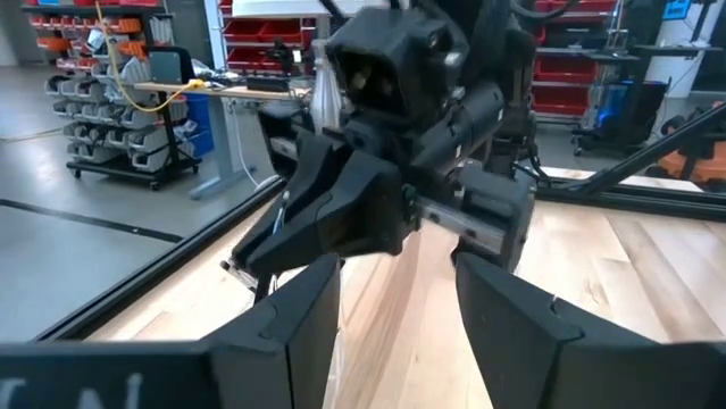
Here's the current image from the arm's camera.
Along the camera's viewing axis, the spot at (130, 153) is 306 centimetres out.
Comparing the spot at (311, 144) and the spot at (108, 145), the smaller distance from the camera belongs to the spot at (311, 144).
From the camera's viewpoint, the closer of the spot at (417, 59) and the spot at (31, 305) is the spot at (417, 59).
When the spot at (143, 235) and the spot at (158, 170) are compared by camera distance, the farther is the spot at (158, 170).
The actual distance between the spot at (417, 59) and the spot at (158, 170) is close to 344 centimetres.
